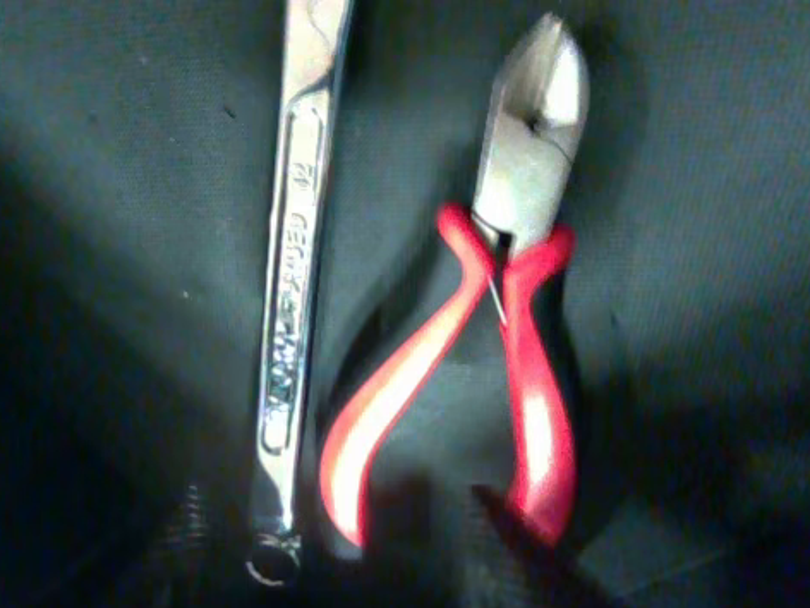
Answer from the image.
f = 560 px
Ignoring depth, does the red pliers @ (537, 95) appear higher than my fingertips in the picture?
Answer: Yes.
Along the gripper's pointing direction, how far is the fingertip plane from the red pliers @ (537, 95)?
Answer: Approx. 0.016 m.
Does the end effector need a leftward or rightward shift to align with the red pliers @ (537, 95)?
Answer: Right.
